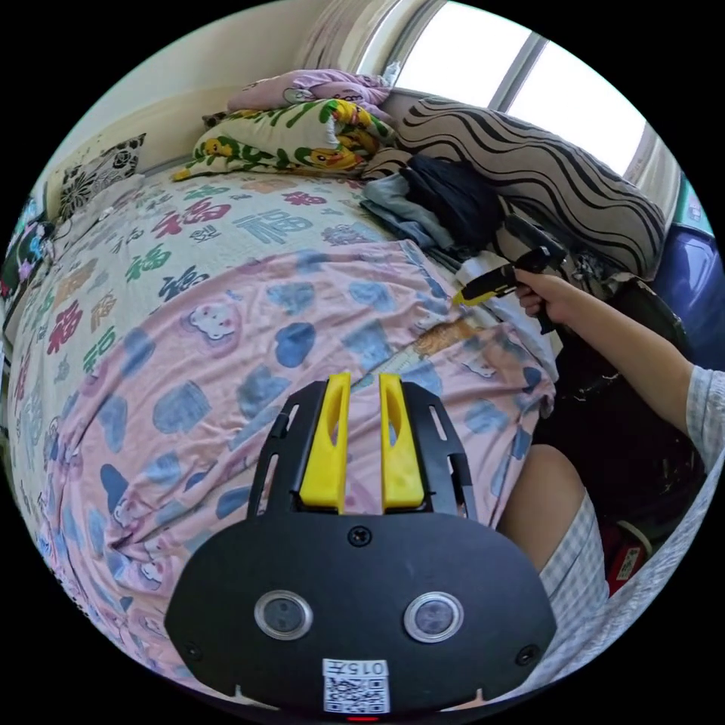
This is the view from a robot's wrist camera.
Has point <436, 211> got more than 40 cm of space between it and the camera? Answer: yes
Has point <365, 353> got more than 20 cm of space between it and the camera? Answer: yes
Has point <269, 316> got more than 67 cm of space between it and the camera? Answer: no
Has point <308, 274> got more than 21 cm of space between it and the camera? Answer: yes
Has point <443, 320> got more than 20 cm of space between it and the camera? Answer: yes
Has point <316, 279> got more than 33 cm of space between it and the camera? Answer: yes
